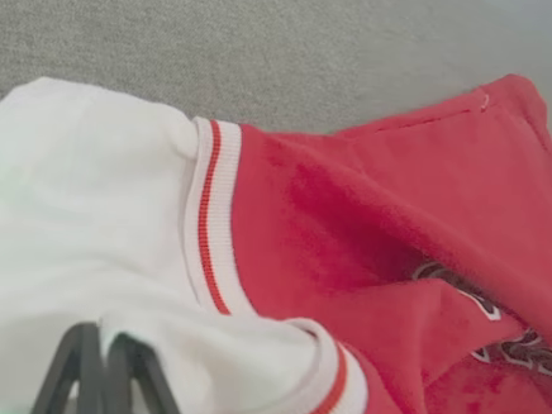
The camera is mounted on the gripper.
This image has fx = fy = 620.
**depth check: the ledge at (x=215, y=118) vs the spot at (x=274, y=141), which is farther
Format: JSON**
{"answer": null}

